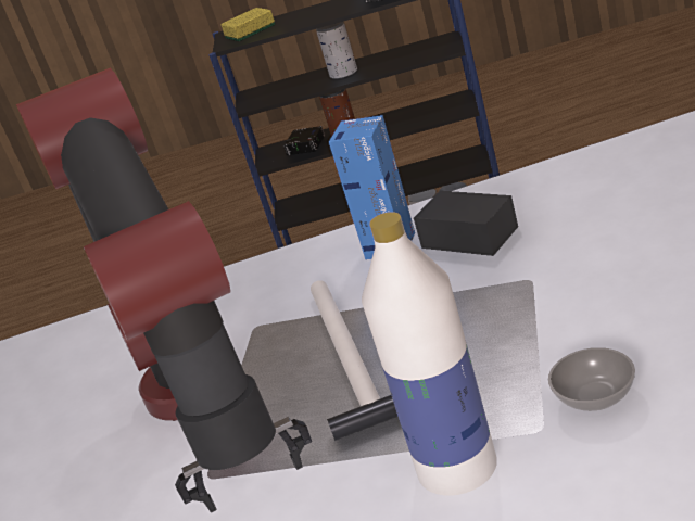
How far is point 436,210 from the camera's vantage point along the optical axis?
1536 mm

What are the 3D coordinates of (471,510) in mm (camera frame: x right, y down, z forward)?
(127, 255, 1083)

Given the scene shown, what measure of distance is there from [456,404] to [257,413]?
7.75 inches

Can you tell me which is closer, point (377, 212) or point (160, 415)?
point (160, 415)

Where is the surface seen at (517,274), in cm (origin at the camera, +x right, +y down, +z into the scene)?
(23.0, 1.8, 143.4)

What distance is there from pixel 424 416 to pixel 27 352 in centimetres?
79.1

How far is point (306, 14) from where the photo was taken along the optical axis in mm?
2421

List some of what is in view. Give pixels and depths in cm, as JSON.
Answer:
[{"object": "bowl", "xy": [592, 378], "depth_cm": 119.9}, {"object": "bottle", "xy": [427, 363], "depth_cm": 102.3}, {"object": "box", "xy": [466, 223], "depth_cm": 148.2}]

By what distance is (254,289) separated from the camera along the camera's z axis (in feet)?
5.230

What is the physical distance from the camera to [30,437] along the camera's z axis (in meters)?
1.419

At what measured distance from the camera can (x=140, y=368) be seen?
1326 millimetres

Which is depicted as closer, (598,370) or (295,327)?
(598,370)

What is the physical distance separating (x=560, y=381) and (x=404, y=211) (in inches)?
17.96

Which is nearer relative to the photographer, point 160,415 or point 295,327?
point 160,415

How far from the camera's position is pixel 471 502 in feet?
3.586

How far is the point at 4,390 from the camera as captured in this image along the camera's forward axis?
1.542m

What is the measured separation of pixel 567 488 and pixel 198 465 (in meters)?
0.370

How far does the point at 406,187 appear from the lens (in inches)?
101.36
